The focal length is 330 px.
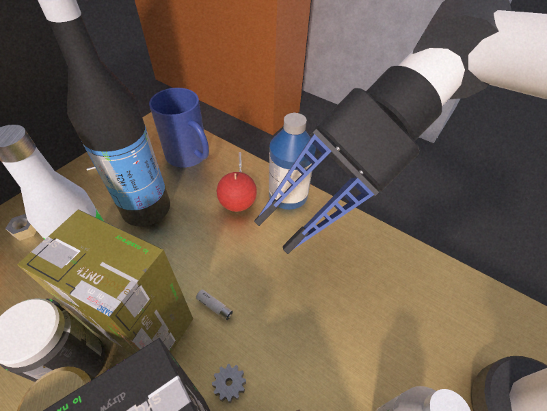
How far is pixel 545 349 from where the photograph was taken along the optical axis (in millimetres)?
409

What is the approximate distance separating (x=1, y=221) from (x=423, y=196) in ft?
4.41

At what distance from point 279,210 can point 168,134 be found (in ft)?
0.70

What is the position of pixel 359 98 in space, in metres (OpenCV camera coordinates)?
(0.085, -0.106, 0.329)

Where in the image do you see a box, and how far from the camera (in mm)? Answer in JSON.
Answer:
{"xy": [111, 282], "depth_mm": 270}

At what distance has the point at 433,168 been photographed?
1477 mm

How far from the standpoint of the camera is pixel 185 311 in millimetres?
388

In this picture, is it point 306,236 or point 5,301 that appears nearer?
point 306,236

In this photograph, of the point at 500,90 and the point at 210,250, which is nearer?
the point at 210,250

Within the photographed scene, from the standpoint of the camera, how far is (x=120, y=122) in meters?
0.37

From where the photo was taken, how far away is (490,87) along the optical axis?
6.275 feet

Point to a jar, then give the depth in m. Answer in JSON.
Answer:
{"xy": [46, 340], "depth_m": 0.290}

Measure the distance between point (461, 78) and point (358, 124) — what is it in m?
0.11

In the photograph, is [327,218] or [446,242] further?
[446,242]

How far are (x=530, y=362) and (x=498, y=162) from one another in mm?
1410

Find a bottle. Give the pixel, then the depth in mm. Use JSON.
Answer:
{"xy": [108, 121], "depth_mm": 364}

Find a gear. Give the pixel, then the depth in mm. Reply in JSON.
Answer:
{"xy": [232, 388], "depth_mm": 362}

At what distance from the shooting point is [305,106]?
1.75m

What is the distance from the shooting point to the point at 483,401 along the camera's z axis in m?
0.35

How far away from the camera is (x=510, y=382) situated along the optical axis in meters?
0.35

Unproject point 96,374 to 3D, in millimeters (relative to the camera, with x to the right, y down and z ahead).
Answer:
(-197, 188, 371)
